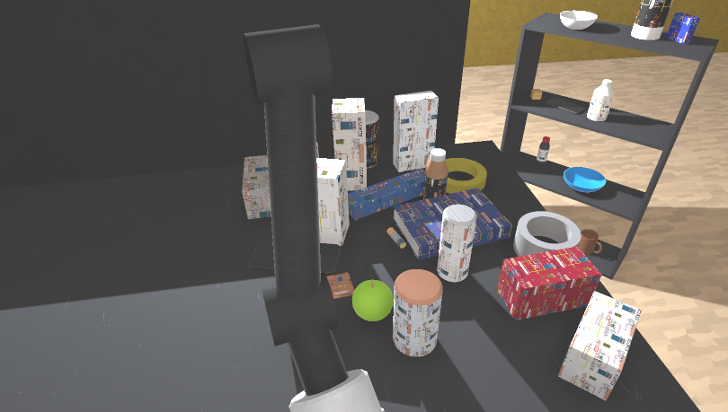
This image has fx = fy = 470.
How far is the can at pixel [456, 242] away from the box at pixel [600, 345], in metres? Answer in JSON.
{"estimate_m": 0.243}
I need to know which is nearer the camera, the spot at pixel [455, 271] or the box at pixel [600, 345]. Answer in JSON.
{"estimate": "box at pixel [600, 345]"}
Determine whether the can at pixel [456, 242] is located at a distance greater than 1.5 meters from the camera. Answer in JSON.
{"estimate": false}
